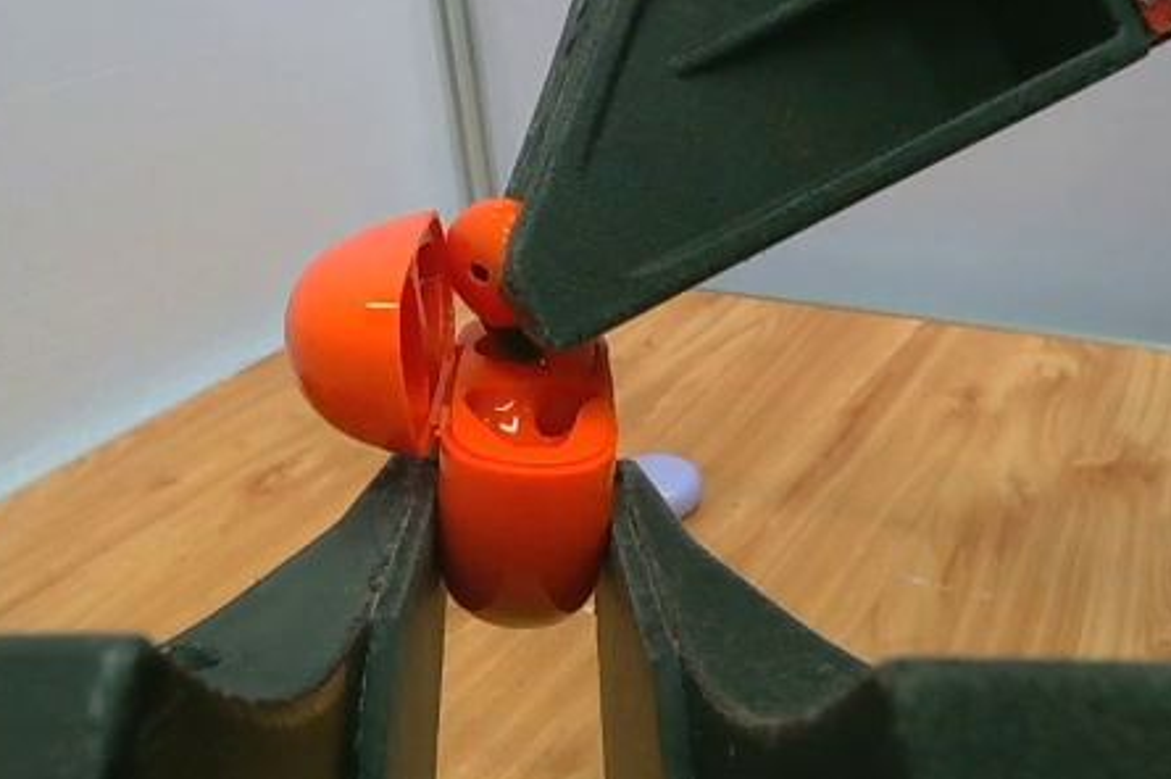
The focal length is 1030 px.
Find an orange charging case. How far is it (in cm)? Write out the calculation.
Location: (517, 419)
Edge pixels: (367, 229), (591, 589)
Apparent size = √((591 - 367)² + (589 - 229)²) = 424 px
Physical size ≈ 5.0 cm
Distance from the camera = focal length × physical size / apparent size = 1030 × 5.0 / 424 = 12.1 cm
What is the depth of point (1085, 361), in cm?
65.5
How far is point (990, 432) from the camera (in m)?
0.592
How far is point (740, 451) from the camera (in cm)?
60.8
